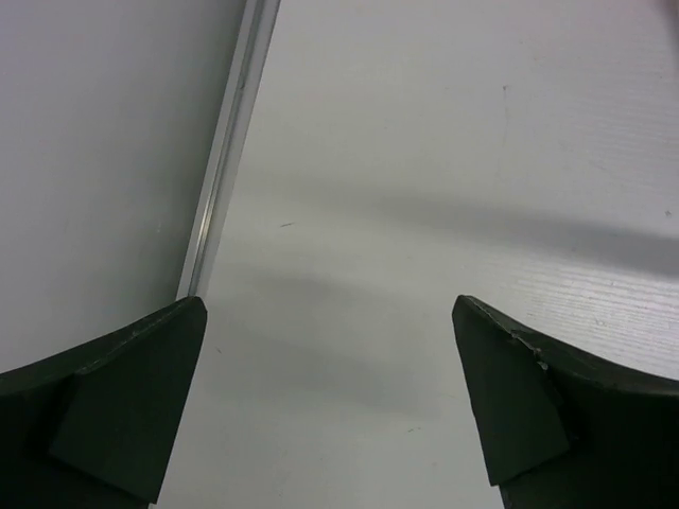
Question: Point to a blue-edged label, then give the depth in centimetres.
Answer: I can't spot any blue-edged label.

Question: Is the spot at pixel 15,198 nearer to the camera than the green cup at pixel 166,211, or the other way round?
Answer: I can't find the green cup in this picture.

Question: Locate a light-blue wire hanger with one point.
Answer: I can't answer that: there isn't a light-blue wire hanger in the photo.

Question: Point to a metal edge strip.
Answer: 228,147

